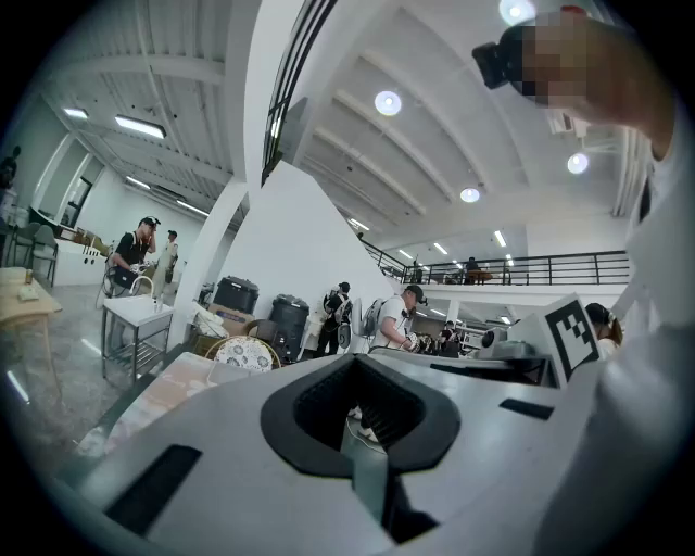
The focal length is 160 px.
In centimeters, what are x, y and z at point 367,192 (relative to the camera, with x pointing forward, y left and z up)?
(615.6, -70.0, 338.3)

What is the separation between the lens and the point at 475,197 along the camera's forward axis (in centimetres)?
342.1

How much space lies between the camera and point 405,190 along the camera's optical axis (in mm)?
5509

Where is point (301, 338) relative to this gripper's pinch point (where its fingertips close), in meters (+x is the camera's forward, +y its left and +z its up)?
(2.314, 0.771, -0.912)

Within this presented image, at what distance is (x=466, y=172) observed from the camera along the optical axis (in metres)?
3.83

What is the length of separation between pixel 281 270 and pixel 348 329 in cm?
160.0

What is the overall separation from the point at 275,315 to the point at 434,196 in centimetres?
624.8

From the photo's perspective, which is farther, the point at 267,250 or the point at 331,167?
the point at 331,167

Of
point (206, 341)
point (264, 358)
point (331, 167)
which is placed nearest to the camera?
point (264, 358)

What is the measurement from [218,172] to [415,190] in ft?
19.15

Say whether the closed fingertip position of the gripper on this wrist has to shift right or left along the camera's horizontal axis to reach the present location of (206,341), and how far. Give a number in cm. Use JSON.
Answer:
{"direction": "left", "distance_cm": 137.5}

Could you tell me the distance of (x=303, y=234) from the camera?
3114 mm

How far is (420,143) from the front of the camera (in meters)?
3.60

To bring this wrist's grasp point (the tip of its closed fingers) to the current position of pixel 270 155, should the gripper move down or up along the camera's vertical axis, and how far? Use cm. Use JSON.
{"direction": "up", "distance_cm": 248.1}

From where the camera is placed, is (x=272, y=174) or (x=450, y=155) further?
(x=450, y=155)

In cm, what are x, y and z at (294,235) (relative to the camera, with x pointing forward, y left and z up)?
(303.0, 106.8, 80.7)

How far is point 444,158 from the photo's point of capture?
3.73 meters

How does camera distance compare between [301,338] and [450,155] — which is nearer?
[301,338]

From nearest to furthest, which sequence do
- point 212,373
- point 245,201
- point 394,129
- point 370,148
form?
point 212,373 < point 245,201 < point 394,129 < point 370,148

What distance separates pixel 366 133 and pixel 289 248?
4.02 meters

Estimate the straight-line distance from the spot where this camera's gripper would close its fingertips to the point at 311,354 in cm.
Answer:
339.0

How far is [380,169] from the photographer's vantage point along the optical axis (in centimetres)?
495.2

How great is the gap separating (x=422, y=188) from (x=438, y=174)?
2.871 feet

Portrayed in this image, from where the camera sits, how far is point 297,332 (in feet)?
7.59

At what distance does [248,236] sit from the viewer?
2.61 metres

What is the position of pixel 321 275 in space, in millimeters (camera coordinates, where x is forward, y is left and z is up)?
(3285, 569, 30)

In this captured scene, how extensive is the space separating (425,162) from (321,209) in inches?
137.20
